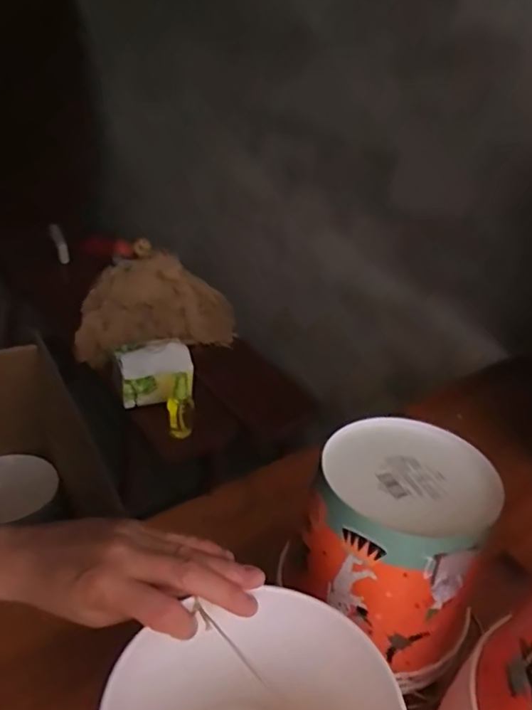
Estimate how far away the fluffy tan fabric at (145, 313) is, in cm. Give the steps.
Edges: (74, 336), (235, 335)
True span ≈ 34.1 cm
Span in the image = √((235 - 74)² + (336 - 335)²) = 161 px
Focal length ≈ 570 px
Distance from the camera = focal length × true span / span in the image = 570 × 34.1 / 161 = 120.7 cm
